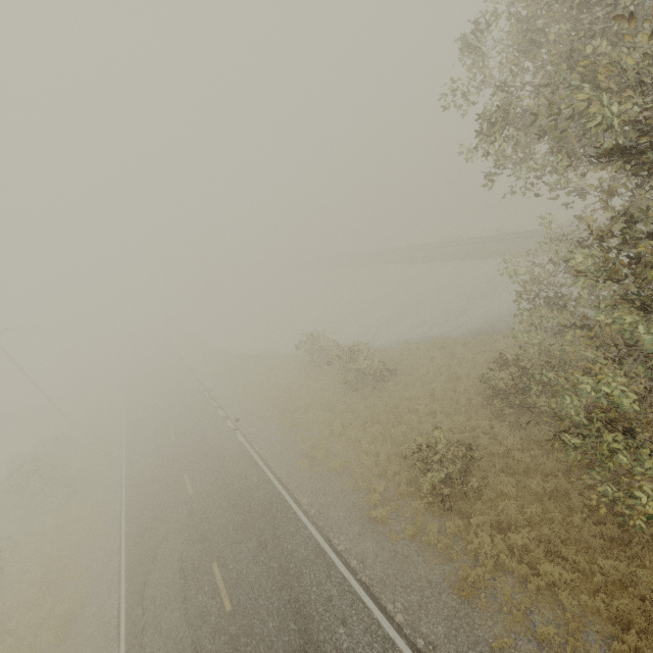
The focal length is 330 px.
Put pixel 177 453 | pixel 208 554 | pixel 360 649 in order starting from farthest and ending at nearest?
pixel 177 453 > pixel 208 554 > pixel 360 649

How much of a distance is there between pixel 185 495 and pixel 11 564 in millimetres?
11450

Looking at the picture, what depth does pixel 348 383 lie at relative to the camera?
20.9 m

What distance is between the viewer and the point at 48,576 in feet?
51.9

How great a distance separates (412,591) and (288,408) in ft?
42.0

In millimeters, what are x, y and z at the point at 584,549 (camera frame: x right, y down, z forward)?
(7256, 6279, 9195)

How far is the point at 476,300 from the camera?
84.7 feet

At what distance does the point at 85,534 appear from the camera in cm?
1812

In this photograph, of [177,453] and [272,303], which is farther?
[272,303]

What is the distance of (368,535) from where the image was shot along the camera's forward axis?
38.8 feet

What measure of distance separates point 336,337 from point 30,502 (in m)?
25.2

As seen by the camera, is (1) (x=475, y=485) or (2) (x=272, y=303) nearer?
(1) (x=475, y=485)

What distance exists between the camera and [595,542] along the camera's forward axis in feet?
29.6

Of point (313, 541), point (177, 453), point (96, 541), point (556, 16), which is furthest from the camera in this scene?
point (177, 453)

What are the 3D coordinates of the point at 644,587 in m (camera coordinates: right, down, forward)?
(7.65, 6.28, 7.86)

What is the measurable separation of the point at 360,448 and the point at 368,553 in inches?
196

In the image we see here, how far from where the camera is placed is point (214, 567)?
1277 centimetres

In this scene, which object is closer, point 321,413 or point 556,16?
point 556,16
